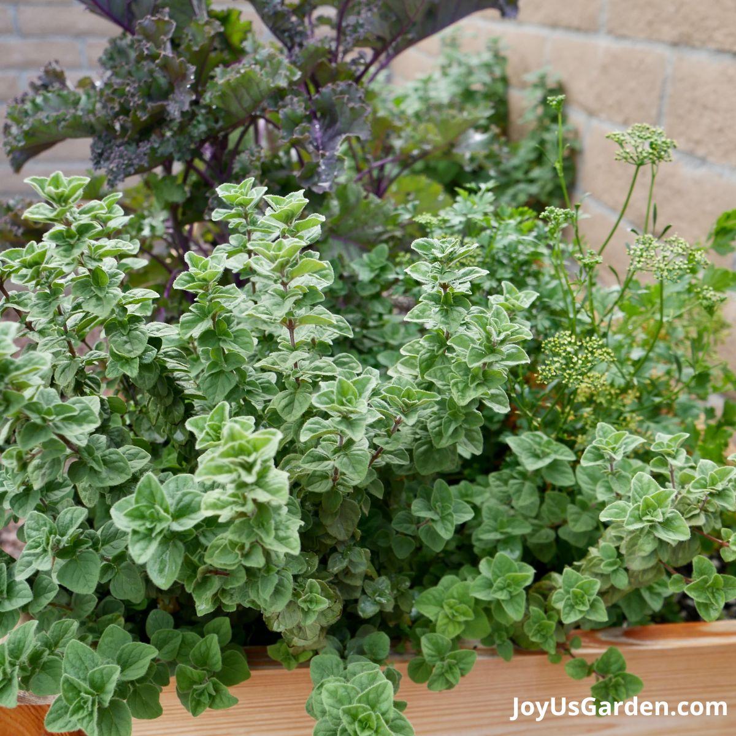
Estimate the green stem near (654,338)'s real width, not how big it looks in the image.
Around 0.3 cm across.
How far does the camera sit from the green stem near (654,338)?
Estimated at 70.5 cm.
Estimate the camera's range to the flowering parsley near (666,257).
About 67.7 cm.
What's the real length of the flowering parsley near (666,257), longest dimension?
My estimate is 4.9 cm.
